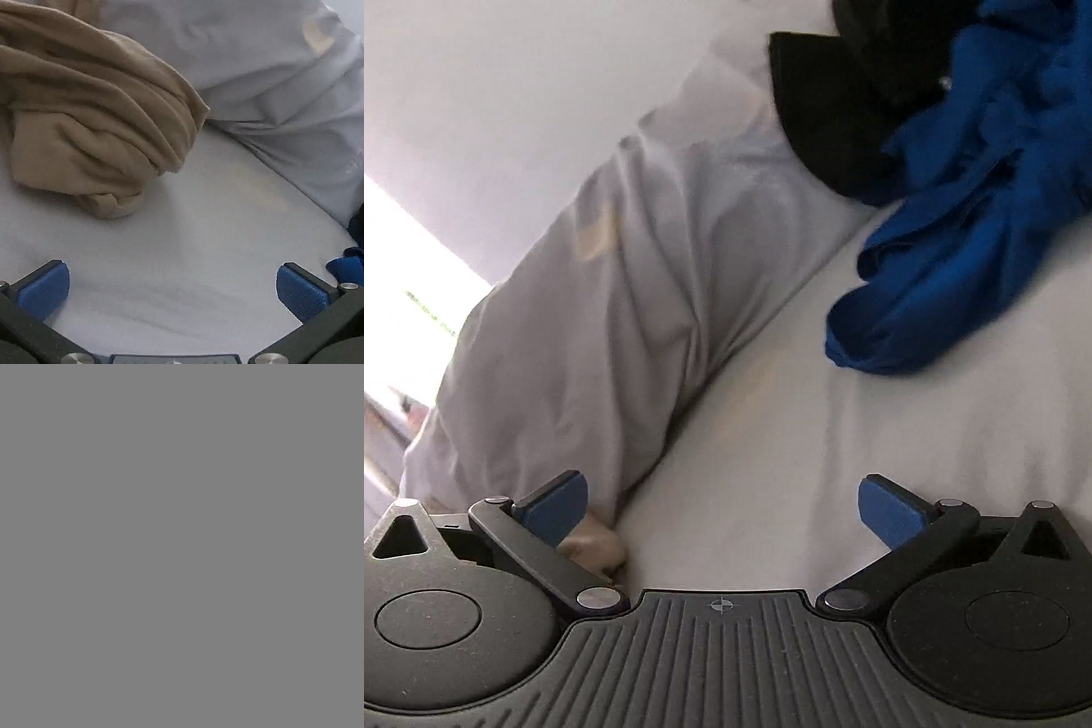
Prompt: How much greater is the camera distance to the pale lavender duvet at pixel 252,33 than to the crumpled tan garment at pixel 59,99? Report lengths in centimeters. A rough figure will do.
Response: Approx. 24 cm

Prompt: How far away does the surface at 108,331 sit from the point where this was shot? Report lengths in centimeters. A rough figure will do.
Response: Approx. 13 cm

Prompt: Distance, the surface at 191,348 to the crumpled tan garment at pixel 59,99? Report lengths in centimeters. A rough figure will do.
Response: Approx. 15 cm

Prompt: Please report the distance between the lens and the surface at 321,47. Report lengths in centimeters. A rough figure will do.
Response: Approx. 47 cm

